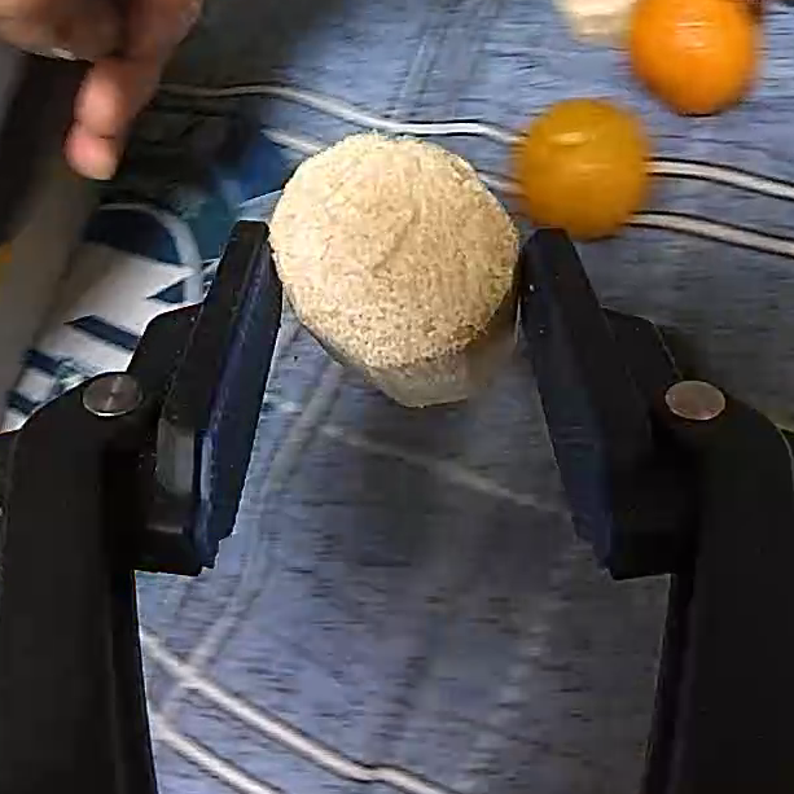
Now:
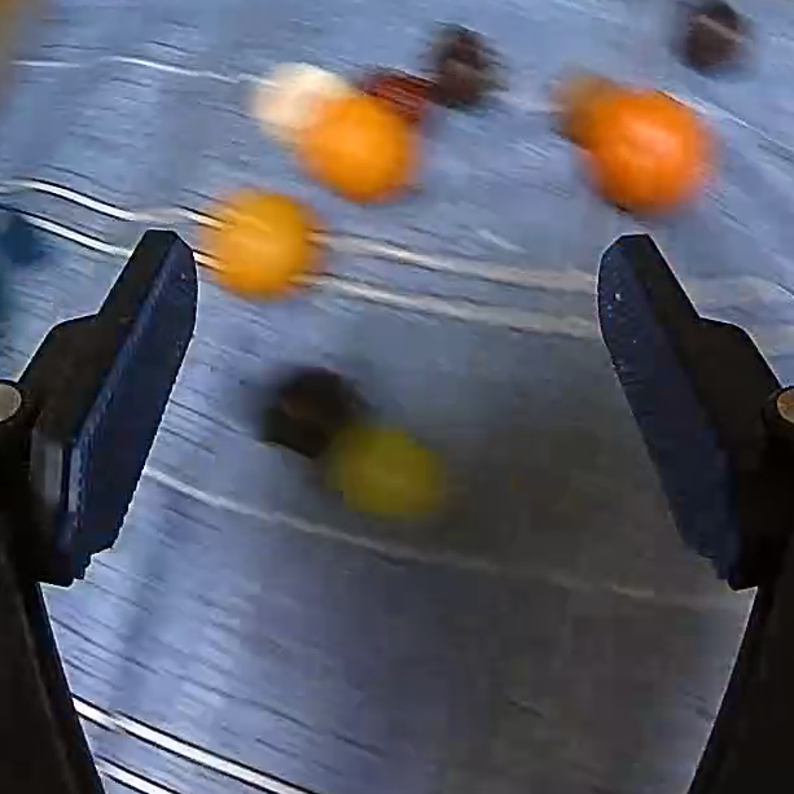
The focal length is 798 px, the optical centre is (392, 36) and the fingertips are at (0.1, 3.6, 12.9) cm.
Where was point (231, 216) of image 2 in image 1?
[534, 129]
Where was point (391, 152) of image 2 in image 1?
[731, 53]
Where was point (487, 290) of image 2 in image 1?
out of view
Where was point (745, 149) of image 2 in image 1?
out of view
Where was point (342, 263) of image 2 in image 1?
[678, 189]
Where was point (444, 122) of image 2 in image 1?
[783, 20]
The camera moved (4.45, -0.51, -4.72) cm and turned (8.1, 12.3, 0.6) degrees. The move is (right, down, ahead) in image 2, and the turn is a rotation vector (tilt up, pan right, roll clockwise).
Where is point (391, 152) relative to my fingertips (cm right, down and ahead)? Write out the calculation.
Match in image 1: (731, 53)
Lens distortion: too large to triangulate
Depth ≈ 23.6 cm
Right of the camera = (x - centre x) · depth / focal length = (391 - 392) · 23.6 / 798 = 0.0 cm
Down from the camera = (y - centre y) · depth / focal length = (152 - 36) · 23.6 / 798 = 3.4 cm
From the fingertips = (right, down, depth) - fingertips = (0.0, 3.4, 23.6) - (0.1, 3.6, 12.9) = (-0.1, -0.2, 10.7) cm
Between the fingers? no
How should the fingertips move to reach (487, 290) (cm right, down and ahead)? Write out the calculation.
Match in image 1: out of view, so can't triangulate
Depth ≈ 21.7 cm
Right of the camera ≈ 2.7 cm
Down from the camera ≈ 7.2 cm
From the fingertips = (right, down, depth) - fingertips = (2.7, 7.2, 21.7) - (0.1, 3.6, 12.9) = (2.6, 3.6, 8.8) cm
Between the fingers? no
